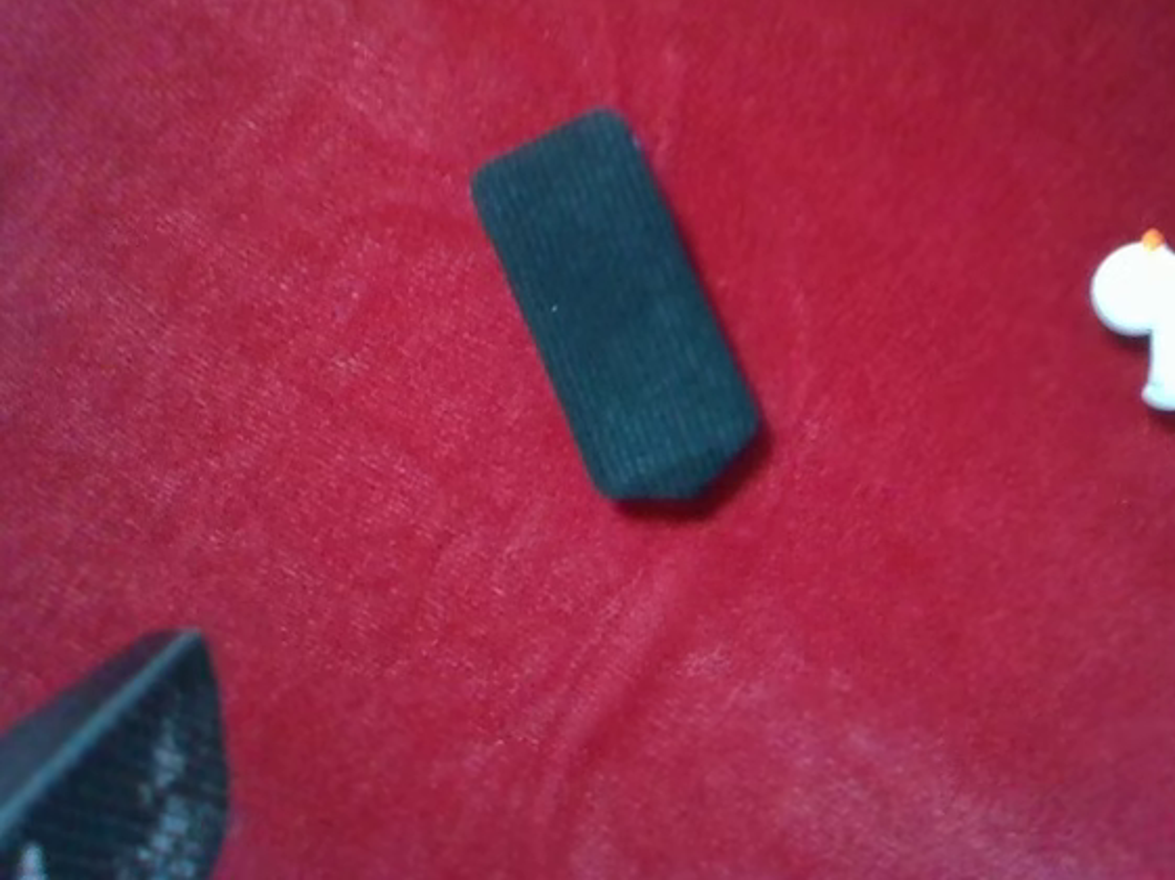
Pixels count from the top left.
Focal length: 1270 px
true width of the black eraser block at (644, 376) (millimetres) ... 54
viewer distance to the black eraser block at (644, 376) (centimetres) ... 38.8
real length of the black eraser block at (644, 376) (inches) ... 4.7
